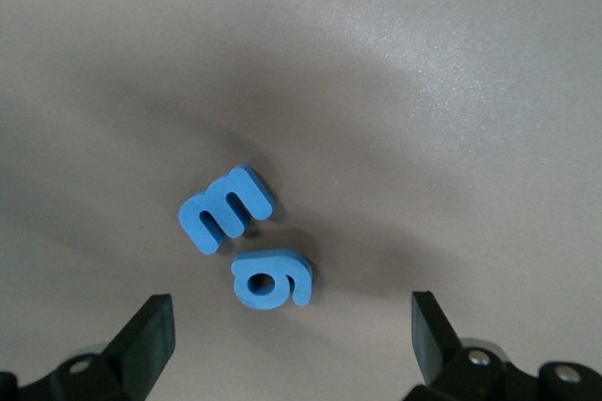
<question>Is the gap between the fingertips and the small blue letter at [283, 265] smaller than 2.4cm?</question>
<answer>yes</answer>
